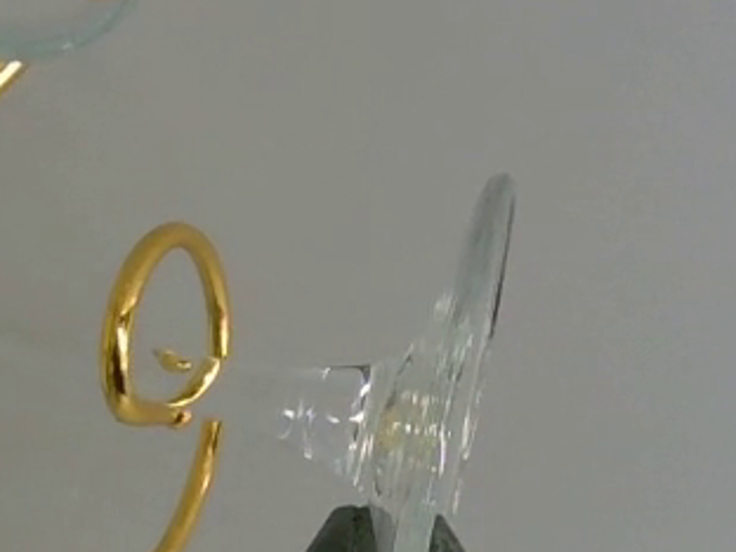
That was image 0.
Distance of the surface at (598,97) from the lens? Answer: 35.9 centimeters.
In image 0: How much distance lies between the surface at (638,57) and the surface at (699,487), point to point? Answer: 15.3 centimeters.
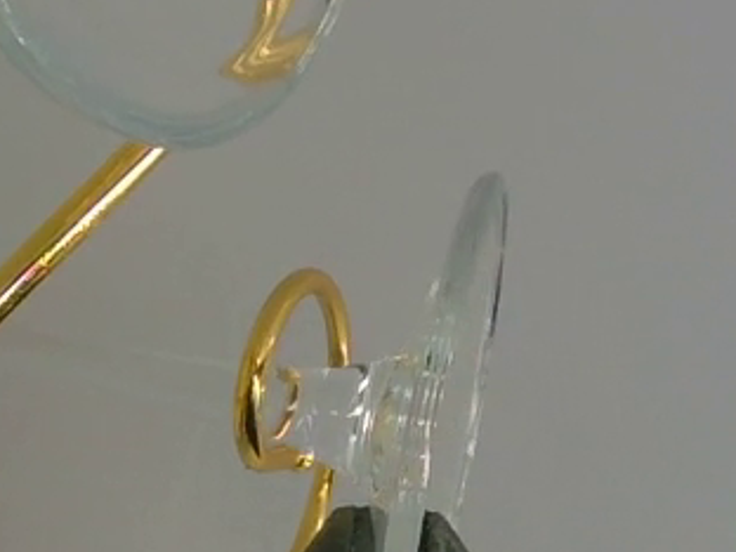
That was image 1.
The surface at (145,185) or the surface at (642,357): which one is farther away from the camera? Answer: The surface at (145,185).
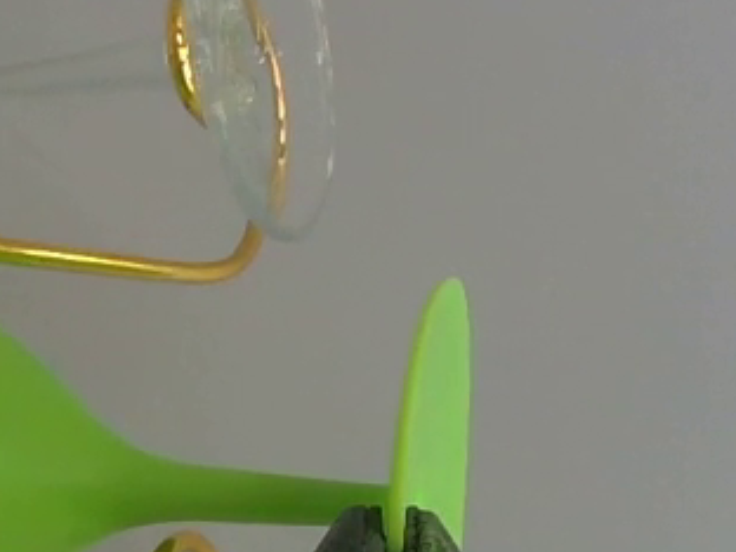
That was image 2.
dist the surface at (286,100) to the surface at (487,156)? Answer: 18.8 centimeters.
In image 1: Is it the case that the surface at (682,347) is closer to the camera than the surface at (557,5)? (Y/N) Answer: Y.
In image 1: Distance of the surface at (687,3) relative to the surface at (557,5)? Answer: 4.6 centimeters.
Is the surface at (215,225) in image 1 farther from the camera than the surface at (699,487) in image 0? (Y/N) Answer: Y.
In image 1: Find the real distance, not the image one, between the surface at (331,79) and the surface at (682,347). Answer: 16.2 centimeters.
